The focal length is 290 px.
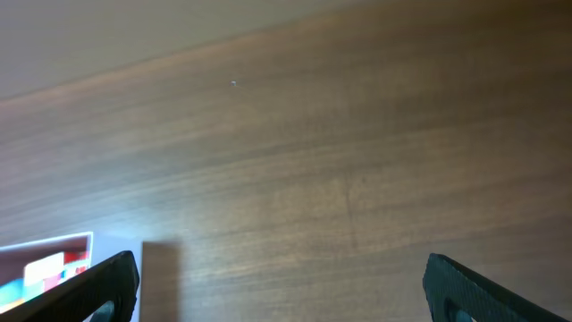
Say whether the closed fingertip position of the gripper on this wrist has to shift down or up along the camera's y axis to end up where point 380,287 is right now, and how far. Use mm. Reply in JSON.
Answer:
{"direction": "down", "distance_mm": 111}

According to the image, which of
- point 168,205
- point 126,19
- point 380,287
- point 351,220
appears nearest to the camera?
point 380,287

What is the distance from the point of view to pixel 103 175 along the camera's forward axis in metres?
0.446

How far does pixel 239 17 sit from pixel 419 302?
0.478 metres

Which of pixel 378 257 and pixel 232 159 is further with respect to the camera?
pixel 232 159

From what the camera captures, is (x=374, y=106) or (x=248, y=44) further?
(x=248, y=44)

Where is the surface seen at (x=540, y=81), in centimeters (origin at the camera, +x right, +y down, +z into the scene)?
(34.9, -10.6, 39.1)

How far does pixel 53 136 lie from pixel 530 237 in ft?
2.318

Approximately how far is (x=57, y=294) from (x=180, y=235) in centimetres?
34.5

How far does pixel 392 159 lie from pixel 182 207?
29.4 centimetres

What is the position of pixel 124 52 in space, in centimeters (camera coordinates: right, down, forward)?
(-27.5, -18.7, 49.9)

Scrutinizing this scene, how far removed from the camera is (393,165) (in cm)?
38.0

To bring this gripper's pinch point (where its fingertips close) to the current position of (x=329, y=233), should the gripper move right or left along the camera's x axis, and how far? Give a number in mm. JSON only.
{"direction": "right", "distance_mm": 57}

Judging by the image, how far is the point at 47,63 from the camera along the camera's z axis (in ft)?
1.615

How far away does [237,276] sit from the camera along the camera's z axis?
35.9 cm

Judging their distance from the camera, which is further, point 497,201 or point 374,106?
point 374,106

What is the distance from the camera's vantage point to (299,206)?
1.244 feet

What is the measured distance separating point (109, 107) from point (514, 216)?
24.07 inches

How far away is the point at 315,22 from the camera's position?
49.3 centimetres

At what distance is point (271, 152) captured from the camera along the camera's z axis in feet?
1.362

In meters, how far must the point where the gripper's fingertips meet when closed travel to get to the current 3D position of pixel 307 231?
0.278

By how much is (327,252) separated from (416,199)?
0.129 m

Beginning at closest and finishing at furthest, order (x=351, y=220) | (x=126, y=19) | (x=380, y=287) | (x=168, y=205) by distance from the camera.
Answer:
(x=380, y=287) < (x=351, y=220) < (x=168, y=205) < (x=126, y=19)

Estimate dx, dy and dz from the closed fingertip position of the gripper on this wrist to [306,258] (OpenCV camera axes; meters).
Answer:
(0.028, 0.086, 0.259)

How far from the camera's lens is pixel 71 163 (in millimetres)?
465

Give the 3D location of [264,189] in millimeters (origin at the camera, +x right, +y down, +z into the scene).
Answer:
(-25, 40, 396)

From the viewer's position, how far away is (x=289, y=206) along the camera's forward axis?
38.2 cm
